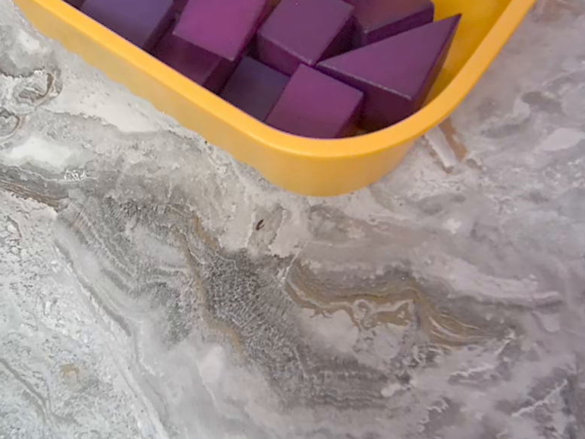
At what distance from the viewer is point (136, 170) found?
0.805 ft

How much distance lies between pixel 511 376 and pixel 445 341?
26 millimetres

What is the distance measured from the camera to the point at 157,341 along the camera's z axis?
0.22 meters

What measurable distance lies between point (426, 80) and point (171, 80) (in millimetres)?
99

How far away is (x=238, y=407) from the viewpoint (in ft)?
0.69

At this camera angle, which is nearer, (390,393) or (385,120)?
(390,393)

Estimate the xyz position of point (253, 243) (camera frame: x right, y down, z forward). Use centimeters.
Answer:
(-1.9, 1.0, 23.4)

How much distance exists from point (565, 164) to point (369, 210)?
0.256 feet

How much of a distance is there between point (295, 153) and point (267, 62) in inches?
3.16

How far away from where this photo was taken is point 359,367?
0.714ft

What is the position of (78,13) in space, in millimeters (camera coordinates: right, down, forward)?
(-82, -74, 193)

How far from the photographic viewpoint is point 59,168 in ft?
0.80

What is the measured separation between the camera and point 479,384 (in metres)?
0.22

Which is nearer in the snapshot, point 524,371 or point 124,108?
point 524,371

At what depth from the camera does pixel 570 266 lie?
23.3 centimetres

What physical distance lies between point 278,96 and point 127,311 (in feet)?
0.36

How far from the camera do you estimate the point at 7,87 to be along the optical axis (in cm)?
26.1

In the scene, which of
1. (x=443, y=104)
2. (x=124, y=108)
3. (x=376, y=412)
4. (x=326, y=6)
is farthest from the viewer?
(x=124, y=108)

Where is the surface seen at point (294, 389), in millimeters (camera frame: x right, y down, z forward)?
(0, 66, 214)

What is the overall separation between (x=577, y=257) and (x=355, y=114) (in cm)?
10.2

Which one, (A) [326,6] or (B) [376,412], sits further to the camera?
(A) [326,6]

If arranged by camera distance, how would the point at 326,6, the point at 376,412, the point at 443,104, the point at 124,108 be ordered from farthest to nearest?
the point at 124,108 → the point at 326,6 → the point at 376,412 → the point at 443,104

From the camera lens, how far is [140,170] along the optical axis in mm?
245
